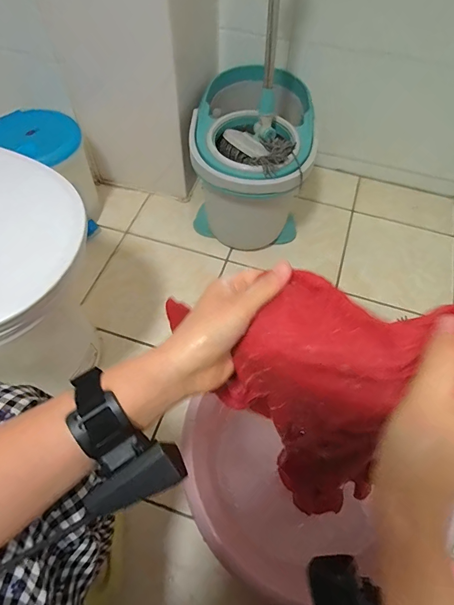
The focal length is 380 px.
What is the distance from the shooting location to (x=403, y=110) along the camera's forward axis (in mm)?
1206

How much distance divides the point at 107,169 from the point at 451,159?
3.518ft

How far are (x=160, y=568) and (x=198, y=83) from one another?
116.8cm

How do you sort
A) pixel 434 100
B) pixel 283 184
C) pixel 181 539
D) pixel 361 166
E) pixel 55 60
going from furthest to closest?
1. pixel 361 166
2. pixel 434 100
3. pixel 55 60
4. pixel 283 184
5. pixel 181 539

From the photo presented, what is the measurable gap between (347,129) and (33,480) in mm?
1385

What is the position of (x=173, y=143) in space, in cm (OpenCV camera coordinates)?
(-15.2, -45.5, 108.4)

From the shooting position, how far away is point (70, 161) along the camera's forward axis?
93.0 cm

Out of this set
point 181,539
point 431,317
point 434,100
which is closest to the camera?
point 431,317

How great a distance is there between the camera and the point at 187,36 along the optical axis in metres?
0.913

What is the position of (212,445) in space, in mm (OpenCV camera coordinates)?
(-29, 295, 780)

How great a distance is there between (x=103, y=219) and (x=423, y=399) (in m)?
1.091

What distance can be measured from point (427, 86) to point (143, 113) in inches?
33.45

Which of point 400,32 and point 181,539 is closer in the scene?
point 181,539

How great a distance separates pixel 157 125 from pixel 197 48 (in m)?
0.215

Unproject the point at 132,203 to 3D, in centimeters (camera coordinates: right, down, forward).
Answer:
(-29.2, -30.7, 117.7)

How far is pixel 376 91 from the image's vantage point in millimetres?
1205

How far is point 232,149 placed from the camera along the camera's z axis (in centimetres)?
87.0

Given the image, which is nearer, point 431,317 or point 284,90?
point 431,317

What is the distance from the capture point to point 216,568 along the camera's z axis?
0.709m

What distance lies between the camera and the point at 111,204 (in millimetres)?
1180

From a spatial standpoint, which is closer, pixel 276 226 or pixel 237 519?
pixel 237 519

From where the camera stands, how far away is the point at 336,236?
1.109 metres

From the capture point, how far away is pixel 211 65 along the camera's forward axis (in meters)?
1.084
